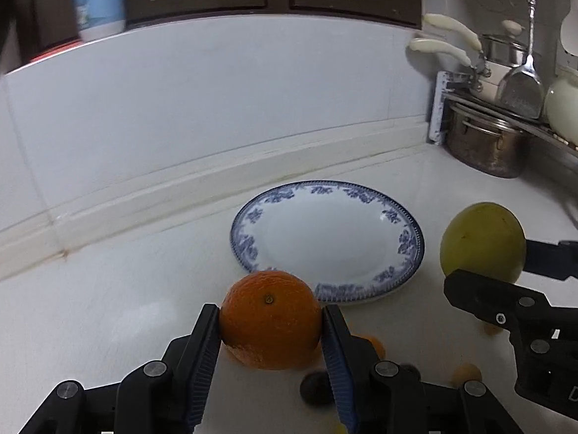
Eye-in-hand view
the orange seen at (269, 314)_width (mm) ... 36
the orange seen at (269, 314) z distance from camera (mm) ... 97
